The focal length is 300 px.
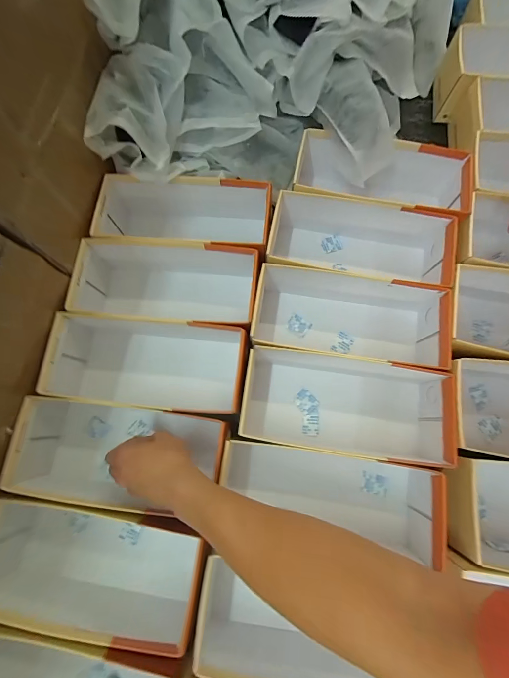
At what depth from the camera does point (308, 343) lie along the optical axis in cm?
50.9

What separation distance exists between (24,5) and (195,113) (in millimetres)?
220

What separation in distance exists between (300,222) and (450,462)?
0.445m

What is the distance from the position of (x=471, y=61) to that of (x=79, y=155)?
740 mm

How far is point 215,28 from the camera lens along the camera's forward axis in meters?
0.425

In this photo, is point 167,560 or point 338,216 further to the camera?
point 338,216

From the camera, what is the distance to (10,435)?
1.314 feet

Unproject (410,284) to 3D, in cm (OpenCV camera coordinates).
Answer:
(22.9, -7.9, 44.2)

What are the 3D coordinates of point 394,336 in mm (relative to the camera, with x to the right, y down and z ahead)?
(236, -5, 509)

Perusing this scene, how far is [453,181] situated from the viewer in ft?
1.836

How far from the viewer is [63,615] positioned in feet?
1.287

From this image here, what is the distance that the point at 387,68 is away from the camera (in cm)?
51.6

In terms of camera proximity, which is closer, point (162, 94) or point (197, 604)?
point (197, 604)

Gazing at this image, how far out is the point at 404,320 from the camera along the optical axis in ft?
1.686

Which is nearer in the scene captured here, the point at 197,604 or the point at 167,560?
the point at 197,604

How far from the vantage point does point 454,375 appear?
404 millimetres

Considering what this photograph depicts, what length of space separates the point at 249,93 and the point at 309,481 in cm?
62.2

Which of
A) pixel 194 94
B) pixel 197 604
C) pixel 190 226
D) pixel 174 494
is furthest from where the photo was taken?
pixel 190 226

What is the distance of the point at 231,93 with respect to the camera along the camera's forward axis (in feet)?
1.624

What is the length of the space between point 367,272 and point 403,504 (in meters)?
0.379

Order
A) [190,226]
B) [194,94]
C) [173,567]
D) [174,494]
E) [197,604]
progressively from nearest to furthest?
[174,494] < [197,604] < [173,567] < [194,94] < [190,226]

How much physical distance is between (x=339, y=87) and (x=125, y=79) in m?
0.327

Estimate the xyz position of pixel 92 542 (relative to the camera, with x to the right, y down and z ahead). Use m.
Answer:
(-0.241, 0.303, 0.449)
